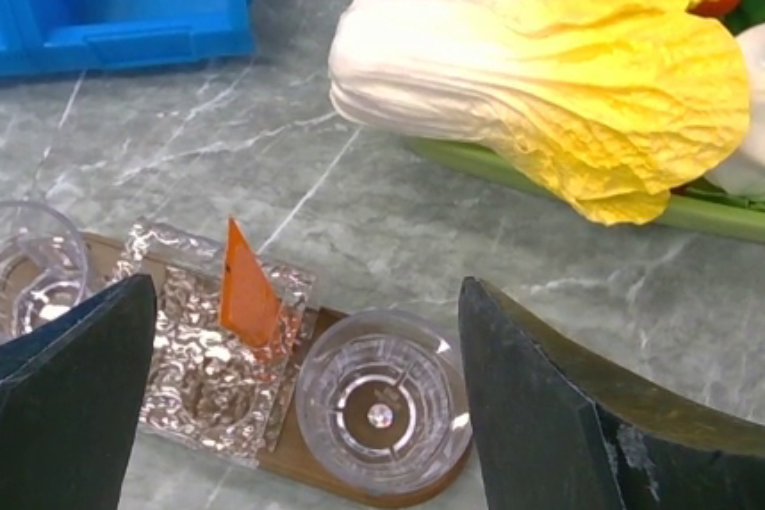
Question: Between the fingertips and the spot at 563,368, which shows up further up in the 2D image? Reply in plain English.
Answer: In the 2D image, the fingertips appear further up.

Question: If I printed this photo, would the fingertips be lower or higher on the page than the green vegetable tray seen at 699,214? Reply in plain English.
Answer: In the photo, the fingertips appear lower than the green vegetable tray seen at 699,214.

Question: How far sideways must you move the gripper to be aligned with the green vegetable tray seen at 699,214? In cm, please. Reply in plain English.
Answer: The left/right gap between the gripper fingers and the green vegetable tray seen at 699,214 measures 21.7 cm right.

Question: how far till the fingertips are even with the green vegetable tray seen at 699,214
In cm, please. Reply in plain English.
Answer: The green vegetable tray seen at 699,214 lies ahead of the gripper tips, along the gripper axis, by 17.2 cm.

